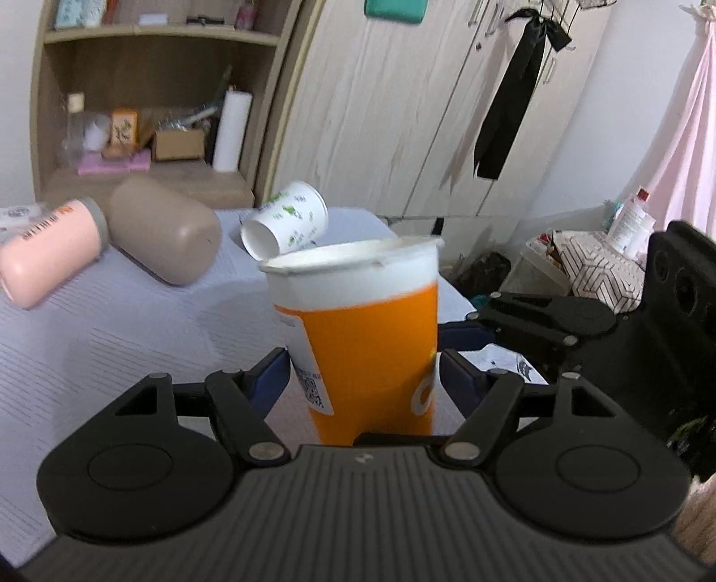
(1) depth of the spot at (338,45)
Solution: About 494 millimeters
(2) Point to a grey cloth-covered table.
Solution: (112,340)
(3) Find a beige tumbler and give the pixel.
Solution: (165,228)
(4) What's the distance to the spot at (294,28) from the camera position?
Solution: About 487 millimeters
